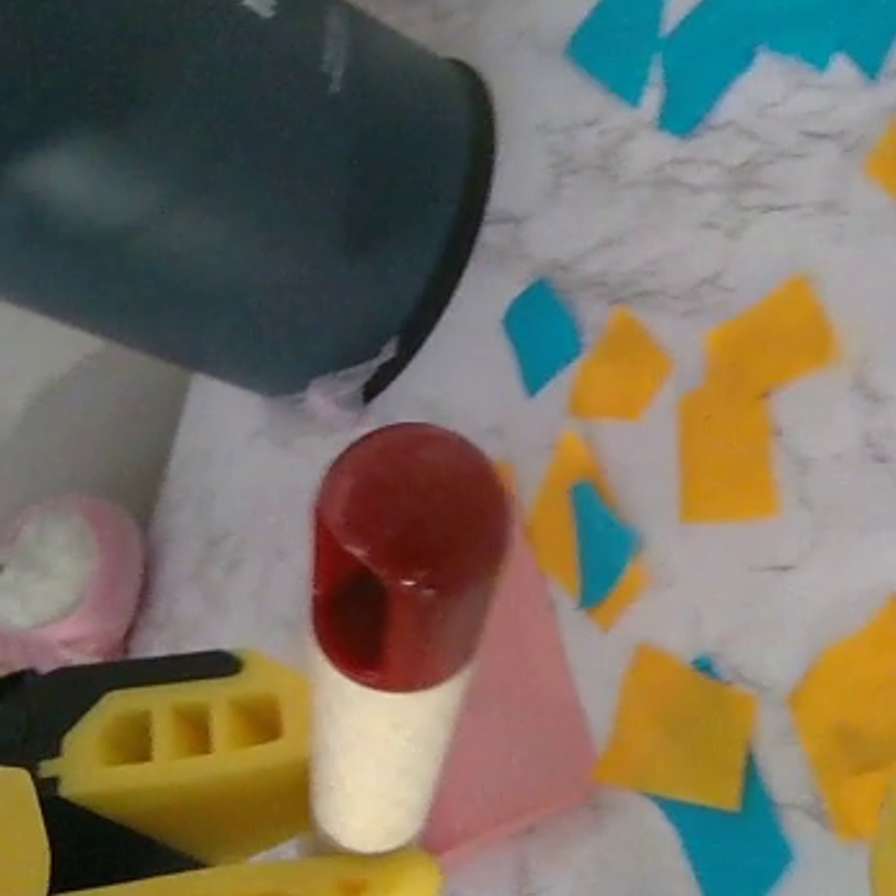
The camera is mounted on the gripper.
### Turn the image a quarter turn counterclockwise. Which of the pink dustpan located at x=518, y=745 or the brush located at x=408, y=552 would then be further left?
The brush

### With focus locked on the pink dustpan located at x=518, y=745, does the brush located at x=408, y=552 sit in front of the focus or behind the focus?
In front of the focus

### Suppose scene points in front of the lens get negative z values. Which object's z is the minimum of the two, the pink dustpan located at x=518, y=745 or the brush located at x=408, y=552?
The pink dustpan

